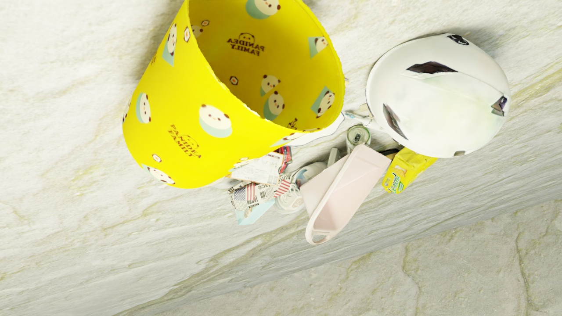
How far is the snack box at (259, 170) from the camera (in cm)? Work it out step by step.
Edge pixels: (229, 174), (279, 174)
True size: about 10.7 cm
Size in the image = 279 - 229 = 50 px
Focal length: about 400 px
Distance = focal length * true size / size in the image = 400 * 10.7 / 50 = 85.6 cm
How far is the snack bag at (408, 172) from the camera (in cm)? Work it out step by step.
Edge pixels: (386, 190), (424, 155)
True size: about 14.9 cm
Size in the image = sqrt((424 - 386)^2 + (190 - 155)^2) = 52 px
Distance = focal length * true size / size in the image = 400 * 14.9 / 52 = 114.6 cm
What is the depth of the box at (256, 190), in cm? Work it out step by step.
Edge pixels: (231, 201), (290, 182)
True size: about 16.2 cm
Size in the image = sqrt((290 - 231)^2 + (201 - 182)^2) = 62 px
Distance = focal length * true size / size in the image = 400 * 16.2 / 62 = 104.5 cm
